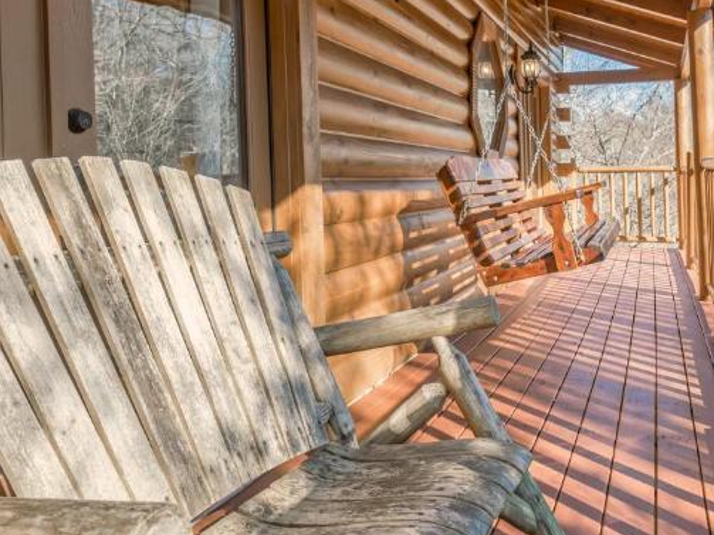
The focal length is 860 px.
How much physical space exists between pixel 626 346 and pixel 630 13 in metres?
4.84

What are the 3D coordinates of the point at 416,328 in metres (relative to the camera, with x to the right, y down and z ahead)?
(0.11, 0.12, 1.66)

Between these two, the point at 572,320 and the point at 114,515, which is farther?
the point at 572,320

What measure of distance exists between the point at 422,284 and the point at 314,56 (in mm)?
1849

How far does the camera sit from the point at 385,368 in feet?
12.1

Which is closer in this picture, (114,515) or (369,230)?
(114,515)

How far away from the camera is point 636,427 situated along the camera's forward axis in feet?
9.07

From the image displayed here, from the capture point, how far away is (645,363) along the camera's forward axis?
3663mm

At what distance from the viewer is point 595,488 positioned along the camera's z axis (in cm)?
226

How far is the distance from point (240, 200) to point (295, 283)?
1.07m

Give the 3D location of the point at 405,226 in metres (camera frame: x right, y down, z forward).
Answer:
(0.23, -0.20, 4.20)

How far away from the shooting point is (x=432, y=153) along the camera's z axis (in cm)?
475

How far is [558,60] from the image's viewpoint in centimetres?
996

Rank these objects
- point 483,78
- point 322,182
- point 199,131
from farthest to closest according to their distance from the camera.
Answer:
point 483,78 > point 322,182 > point 199,131

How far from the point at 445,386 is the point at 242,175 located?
1224 mm

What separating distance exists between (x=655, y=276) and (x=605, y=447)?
4.53 meters

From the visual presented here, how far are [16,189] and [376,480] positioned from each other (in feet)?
2.48

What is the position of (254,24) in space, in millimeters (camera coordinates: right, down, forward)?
(-328, -779, 2716)

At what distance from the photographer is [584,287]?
618cm

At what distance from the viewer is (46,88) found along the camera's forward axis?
1.75 metres

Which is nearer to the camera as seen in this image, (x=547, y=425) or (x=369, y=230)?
(x=547, y=425)

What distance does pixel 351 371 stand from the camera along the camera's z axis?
3.28 m

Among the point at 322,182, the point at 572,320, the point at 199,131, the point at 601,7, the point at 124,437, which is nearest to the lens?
the point at 124,437
